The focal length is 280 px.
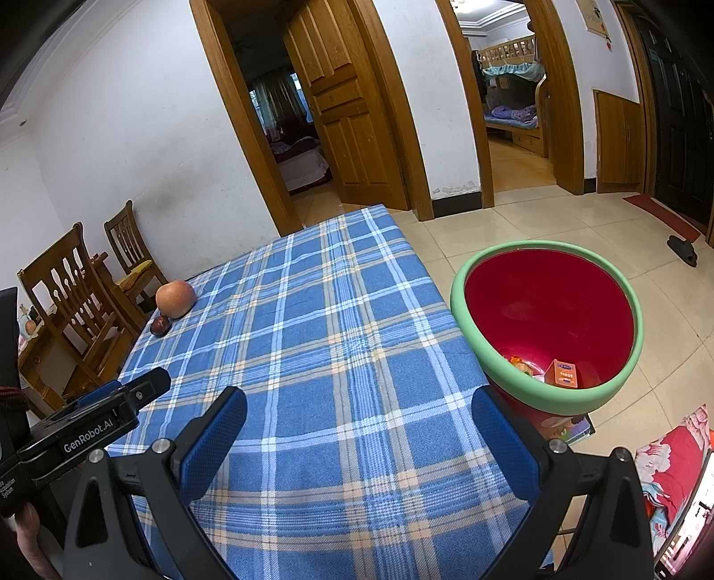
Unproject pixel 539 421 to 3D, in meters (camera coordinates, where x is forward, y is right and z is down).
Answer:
(0.211, 0.179, 0.110)

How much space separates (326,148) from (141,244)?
5.479ft

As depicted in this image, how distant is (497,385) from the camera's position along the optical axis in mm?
219

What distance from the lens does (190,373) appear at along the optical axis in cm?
30.0

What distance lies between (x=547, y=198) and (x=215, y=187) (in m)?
2.286

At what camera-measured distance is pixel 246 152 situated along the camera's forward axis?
131.1cm

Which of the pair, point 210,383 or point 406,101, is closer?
point 210,383

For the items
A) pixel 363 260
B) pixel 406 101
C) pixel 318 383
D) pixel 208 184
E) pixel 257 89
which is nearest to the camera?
pixel 318 383

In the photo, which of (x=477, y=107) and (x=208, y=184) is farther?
(x=208, y=184)

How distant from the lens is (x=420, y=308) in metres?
0.270

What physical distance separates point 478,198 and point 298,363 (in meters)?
1.733

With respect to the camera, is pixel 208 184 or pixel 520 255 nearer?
pixel 520 255

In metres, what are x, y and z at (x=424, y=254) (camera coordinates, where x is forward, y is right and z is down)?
(1.379, 0.345, -0.293)

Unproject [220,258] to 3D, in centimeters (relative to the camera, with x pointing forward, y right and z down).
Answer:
(175.5, -98.0, -36.9)

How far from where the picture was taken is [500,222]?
1426 mm

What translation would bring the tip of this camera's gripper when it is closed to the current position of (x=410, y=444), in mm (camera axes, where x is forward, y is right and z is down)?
(44, 36, 57)

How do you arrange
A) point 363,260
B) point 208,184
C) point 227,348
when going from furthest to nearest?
point 208,184
point 363,260
point 227,348

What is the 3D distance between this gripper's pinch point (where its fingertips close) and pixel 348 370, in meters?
0.112

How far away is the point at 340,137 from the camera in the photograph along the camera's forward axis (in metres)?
1.823

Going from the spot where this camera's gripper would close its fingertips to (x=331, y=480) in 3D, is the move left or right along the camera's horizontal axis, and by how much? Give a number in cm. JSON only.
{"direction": "left", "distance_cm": 2.0}

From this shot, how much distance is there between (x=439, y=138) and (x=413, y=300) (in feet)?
4.898

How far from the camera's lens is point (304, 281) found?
377 millimetres

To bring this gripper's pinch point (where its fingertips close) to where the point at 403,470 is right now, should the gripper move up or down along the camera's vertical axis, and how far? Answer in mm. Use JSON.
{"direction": "down", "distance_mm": 71}

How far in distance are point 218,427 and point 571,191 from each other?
247.9 cm

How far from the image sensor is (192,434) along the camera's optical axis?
0.072m

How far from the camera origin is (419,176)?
1464mm

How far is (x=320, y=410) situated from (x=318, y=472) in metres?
0.055
